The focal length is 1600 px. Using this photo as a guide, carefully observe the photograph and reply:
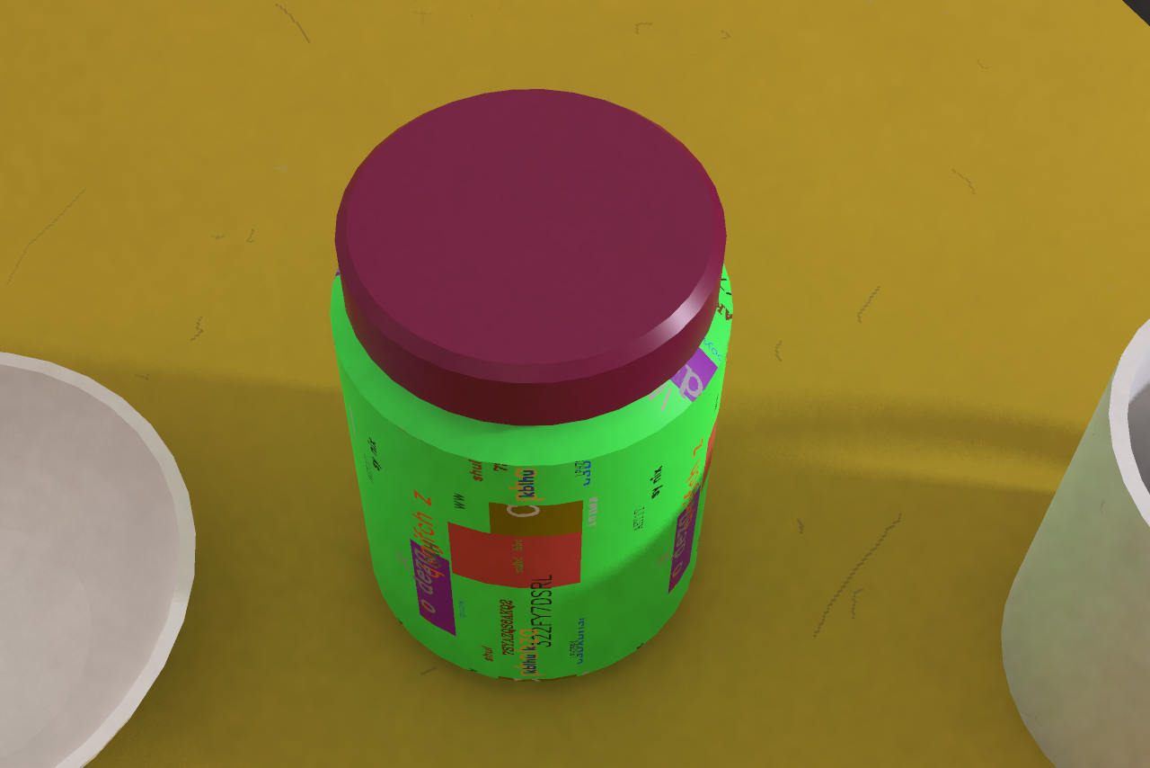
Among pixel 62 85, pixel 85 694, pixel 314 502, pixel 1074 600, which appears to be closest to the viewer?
pixel 1074 600

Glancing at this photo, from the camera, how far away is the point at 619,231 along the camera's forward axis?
25.1 centimetres

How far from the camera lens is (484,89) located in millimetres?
415

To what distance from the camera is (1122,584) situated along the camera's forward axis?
0.861 ft

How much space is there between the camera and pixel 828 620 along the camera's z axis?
0.325 metres

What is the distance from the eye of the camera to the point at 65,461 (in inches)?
12.87

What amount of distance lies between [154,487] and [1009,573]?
174 millimetres

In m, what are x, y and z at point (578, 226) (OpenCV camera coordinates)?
(0.000, -0.025, 0.252)

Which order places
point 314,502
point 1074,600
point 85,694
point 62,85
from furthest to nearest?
point 62,85 > point 314,502 > point 85,694 > point 1074,600

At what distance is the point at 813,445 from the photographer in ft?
1.151

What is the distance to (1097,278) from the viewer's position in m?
0.380

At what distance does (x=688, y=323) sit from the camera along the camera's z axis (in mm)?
243

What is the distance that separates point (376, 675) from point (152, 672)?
0.050 metres

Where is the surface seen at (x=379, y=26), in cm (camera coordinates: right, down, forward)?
(-5.2, -9.6, 42.9)

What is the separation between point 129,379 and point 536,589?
12.7 centimetres

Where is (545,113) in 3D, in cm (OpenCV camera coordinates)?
(-0.5, -4.5, 26.6)

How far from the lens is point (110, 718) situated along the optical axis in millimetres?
277

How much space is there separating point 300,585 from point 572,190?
11.6 centimetres

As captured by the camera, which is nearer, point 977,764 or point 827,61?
point 977,764

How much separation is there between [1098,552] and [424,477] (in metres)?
0.113

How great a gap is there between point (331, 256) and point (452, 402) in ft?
0.481

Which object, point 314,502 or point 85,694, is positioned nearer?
point 85,694

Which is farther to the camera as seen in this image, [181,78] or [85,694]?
[181,78]
